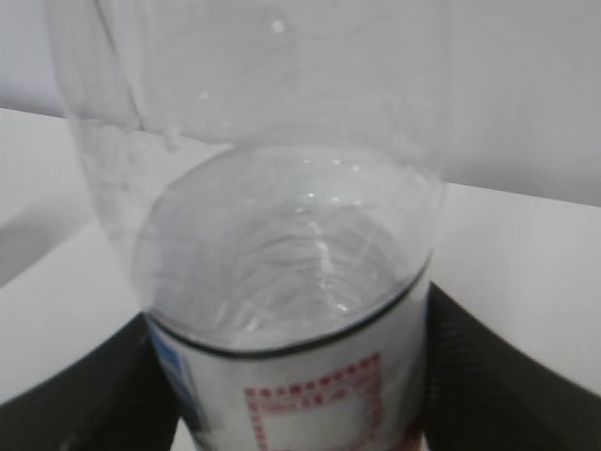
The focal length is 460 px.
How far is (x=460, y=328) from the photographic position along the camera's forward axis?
0.09 metres

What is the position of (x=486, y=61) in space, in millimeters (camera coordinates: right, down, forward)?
(113, -91, 286)

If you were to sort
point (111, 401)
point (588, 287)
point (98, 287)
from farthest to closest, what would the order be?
point (98, 287) > point (588, 287) > point (111, 401)

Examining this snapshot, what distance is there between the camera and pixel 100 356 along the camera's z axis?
8.1 cm

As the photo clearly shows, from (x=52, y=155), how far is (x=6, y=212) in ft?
0.31

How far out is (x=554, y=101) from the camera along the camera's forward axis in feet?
0.92

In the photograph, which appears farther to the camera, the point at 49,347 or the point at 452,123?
the point at 452,123

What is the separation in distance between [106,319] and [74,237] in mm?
100

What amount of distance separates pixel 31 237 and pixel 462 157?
31.4cm

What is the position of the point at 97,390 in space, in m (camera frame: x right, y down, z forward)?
(-0.032, 0.028, 0.072)

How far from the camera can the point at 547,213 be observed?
10.12 inches

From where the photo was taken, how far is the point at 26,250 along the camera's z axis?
12.61 inches

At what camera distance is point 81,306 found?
0.26m

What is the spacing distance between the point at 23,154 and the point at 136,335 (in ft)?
1.50

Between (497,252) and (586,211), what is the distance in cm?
5.9

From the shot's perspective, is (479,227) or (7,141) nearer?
(479,227)

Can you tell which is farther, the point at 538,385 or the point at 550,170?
the point at 550,170

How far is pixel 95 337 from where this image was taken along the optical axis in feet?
0.79

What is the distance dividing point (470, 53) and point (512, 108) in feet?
0.15

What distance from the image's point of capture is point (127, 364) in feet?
0.26

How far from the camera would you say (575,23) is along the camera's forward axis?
25.2 cm

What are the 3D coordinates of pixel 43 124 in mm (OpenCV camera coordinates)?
(-293, -95, 524)

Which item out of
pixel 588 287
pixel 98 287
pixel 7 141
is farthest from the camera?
pixel 7 141
